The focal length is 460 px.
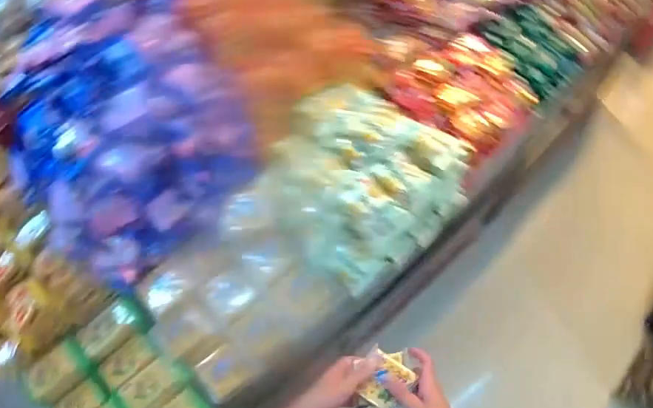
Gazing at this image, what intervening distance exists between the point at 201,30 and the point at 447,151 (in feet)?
1.436

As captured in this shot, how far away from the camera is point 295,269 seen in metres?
0.708

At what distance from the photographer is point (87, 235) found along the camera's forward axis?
630 millimetres

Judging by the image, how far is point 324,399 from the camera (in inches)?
21.73

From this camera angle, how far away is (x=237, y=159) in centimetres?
71.7

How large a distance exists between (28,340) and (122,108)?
408 millimetres

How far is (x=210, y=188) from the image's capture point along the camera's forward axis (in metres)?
0.710

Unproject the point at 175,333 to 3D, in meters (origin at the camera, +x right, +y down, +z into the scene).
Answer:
(-0.252, 0.219, 0.713)

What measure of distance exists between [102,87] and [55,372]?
469 millimetres

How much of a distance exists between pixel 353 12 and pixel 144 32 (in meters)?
0.438

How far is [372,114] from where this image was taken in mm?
738

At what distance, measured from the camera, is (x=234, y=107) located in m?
0.692

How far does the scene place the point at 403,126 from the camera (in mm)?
728

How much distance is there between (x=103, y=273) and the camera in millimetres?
655

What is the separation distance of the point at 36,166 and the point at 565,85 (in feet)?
3.708

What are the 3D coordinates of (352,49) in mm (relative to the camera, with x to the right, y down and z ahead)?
(54, -303, 857)

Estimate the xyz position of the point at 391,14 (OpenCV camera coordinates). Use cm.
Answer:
(14.4, -40.1, 90.2)
